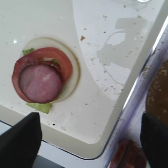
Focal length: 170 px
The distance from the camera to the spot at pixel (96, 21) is twenty-two centimetres.
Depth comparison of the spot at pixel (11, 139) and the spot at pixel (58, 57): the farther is the spot at pixel (58, 57).
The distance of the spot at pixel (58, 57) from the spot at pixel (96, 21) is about seven centimetres.
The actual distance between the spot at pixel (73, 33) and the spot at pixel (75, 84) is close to seven centimetres.
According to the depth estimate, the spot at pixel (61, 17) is twenty-three centimetres from the camera.
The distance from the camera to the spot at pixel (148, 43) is twenty-one centimetres.
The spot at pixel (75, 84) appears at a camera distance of twenty-five centimetres.
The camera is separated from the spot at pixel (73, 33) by twenty-three centimetres.
